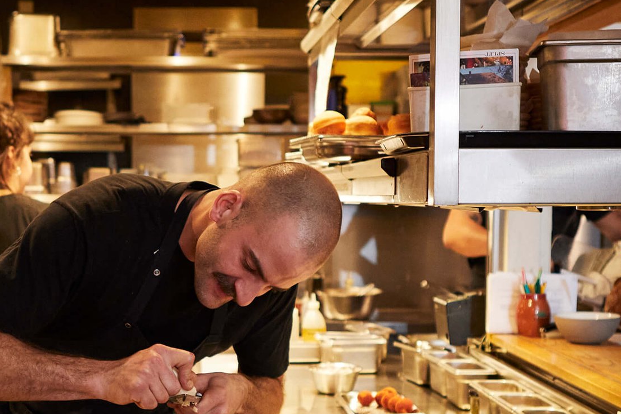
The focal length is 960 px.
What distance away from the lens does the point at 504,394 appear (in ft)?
9.92

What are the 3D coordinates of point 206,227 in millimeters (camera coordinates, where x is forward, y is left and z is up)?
(2194, 239, -48)

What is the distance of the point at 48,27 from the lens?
5644 mm

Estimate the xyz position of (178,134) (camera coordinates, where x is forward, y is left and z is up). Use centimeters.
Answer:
(630, 87, 47)

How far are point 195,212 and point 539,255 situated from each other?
263 cm

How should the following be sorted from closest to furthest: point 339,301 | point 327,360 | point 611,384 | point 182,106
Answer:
point 611,384 → point 327,360 → point 339,301 → point 182,106

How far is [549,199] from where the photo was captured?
1962 millimetres

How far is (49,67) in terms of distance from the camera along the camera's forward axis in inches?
234

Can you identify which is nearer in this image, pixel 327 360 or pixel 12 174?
pixel 12 174

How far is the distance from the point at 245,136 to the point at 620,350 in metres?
2.86

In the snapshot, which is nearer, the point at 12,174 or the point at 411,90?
the point at 411,90

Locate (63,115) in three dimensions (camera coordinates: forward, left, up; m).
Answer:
(5.79, 1.50, 0.56)

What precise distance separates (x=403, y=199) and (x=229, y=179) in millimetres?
4283

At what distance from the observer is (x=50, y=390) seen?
2.08 m

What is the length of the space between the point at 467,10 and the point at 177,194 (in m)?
1.88

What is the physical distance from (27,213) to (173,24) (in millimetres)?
4034

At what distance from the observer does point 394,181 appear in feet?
7.52

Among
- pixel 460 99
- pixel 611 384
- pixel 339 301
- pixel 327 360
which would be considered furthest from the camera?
pixel 339 301

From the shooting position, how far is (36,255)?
7.05ft

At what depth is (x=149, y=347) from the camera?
7.27 feet

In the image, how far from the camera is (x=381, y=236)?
6149mm

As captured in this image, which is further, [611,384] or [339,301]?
[339,301]

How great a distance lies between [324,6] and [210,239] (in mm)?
1685
